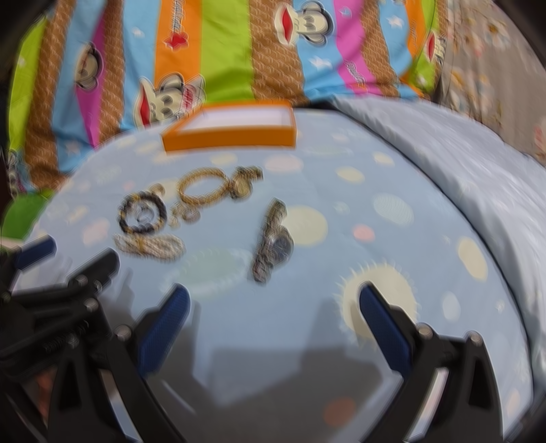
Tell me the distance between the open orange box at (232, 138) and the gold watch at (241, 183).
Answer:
0.116 m.
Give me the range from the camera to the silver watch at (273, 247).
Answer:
0.147 m.
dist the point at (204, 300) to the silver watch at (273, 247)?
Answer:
0.060 m.
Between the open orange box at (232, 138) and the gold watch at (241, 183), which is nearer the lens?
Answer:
The gold watch.
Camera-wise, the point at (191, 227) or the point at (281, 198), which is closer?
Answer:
The point at (191, 227).
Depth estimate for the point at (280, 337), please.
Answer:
0.116 m.
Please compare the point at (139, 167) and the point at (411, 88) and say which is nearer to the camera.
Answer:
The point at (139, 167).
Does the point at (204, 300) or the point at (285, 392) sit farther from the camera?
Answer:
The point at (204, 300).
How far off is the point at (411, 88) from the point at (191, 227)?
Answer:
0.939 m.
